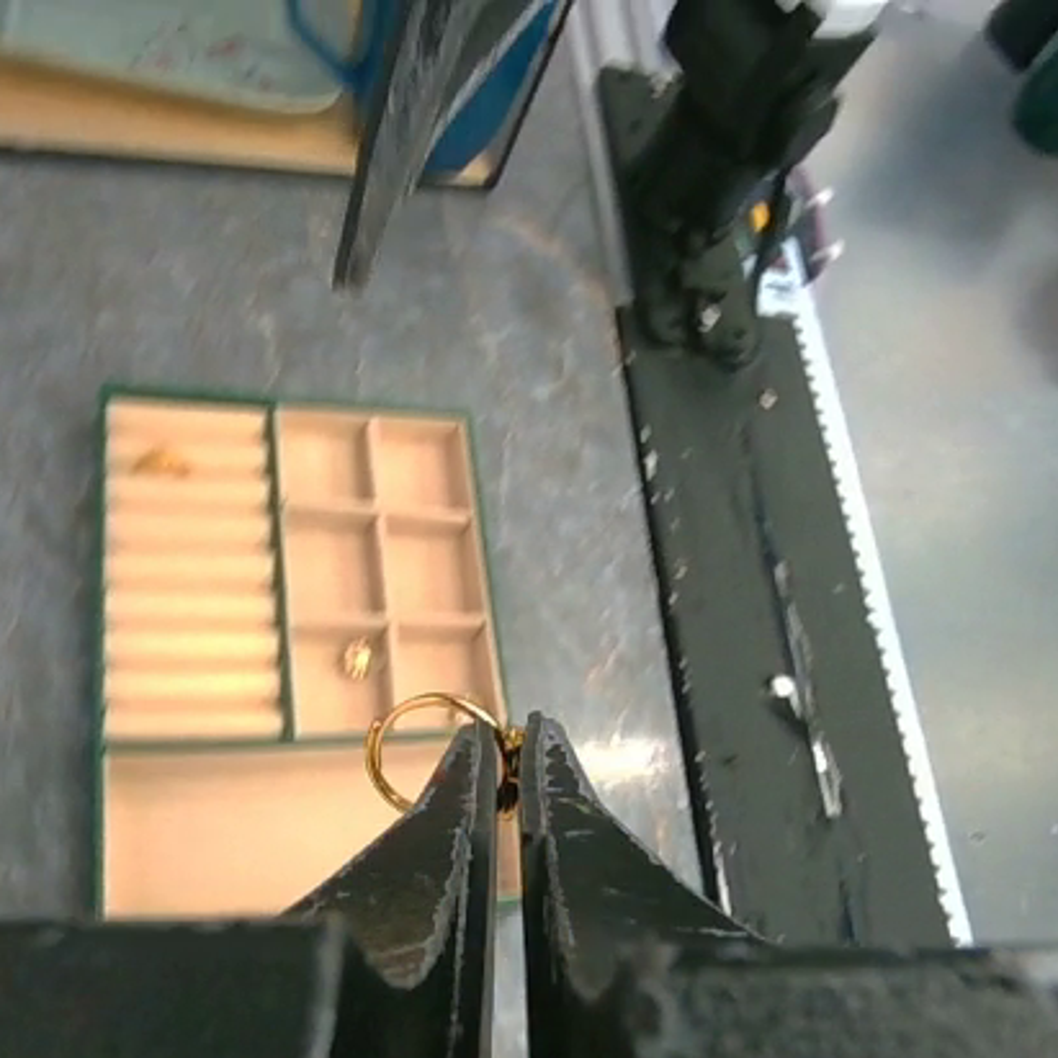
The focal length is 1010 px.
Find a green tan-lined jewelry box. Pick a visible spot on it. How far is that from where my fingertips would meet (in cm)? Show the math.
Where the fingertips would meet: pixel (510, 747), depth ≈ 14.9 cm
Green tan-lined jewelry box: pixel (292, 541), depth ≈ 41.9 cm
Forward = object depth − fingertip depth = 41.9 − 14.9 = 27.0 cm
Right of the fingertips ≈ -9.3 cm
Down from the fingertips ≈ -5.1 cm
Distance = √(forward² + right² + down²) = √(27.0² + (-9.3)² + (-5.1)²) = 29.0 cm
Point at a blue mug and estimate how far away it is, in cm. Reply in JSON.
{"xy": [474, 129], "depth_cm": 48.0}
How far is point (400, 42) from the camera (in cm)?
13.3
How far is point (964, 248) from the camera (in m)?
0.67
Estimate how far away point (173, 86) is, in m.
0.45
